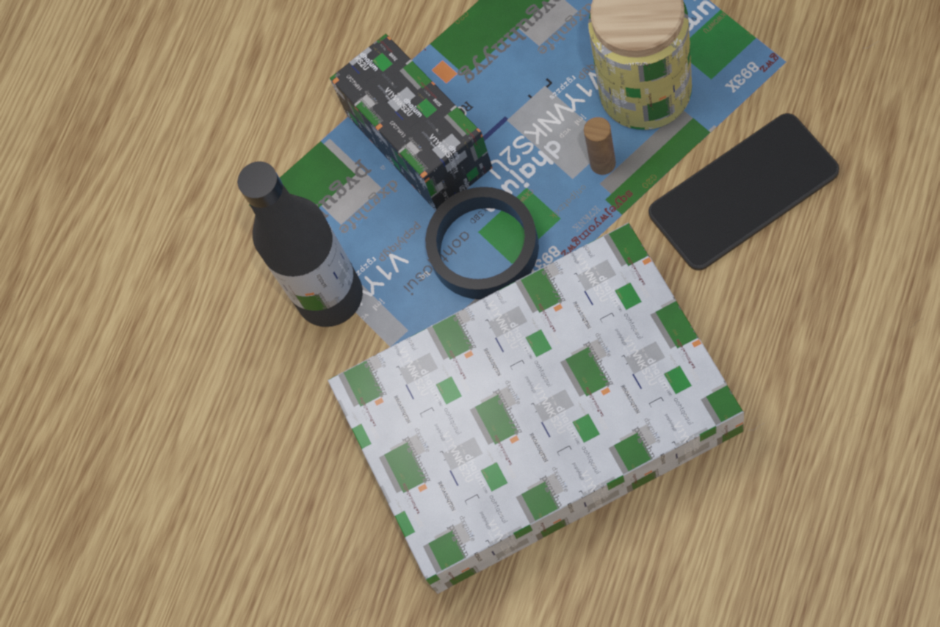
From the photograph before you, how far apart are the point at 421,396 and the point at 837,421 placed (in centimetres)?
33.4

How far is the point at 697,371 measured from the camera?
1.28 meters

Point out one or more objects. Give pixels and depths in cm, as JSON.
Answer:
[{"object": "box", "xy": [535, 407], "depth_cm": 129.2}, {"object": "bottle", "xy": [300, 249], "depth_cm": 126.6}]

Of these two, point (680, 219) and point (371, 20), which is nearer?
point (680, 219)

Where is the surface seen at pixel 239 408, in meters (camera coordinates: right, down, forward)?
(-0.197, 0.081, 1.389)

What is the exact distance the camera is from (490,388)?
130.3cm

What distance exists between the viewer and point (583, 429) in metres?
1.28

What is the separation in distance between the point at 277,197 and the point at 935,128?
571mm

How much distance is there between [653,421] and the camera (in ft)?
4.18

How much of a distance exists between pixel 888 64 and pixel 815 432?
33.9 cm

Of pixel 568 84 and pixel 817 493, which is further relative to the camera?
pixel 568 84

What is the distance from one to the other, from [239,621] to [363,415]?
19.6 cm

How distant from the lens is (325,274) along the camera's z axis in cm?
131.4

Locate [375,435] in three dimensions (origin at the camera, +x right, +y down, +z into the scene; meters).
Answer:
(-0.075, 0.098, 1.304)

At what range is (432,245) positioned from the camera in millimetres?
1389

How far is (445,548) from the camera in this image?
1262 millimetres

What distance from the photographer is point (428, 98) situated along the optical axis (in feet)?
4.55

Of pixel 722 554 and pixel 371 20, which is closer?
pixel 722 554
